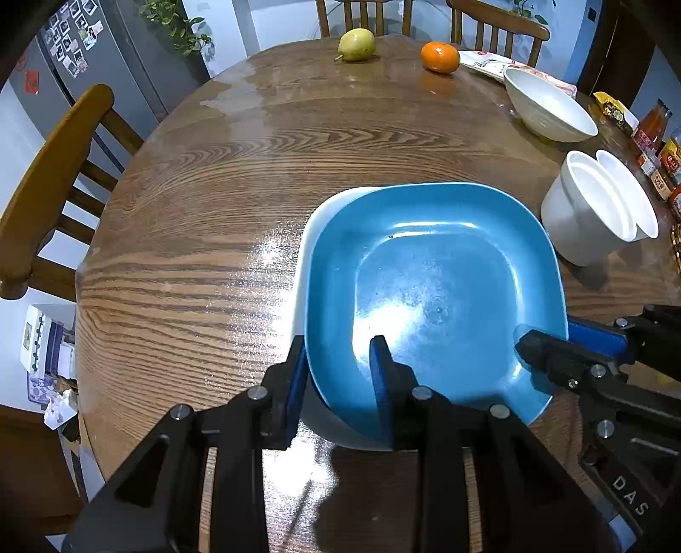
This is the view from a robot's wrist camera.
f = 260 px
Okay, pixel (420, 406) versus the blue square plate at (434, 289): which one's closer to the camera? pixel (420, 406)
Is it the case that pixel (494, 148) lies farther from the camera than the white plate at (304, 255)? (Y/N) Y
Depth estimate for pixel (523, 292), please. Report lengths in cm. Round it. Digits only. 12
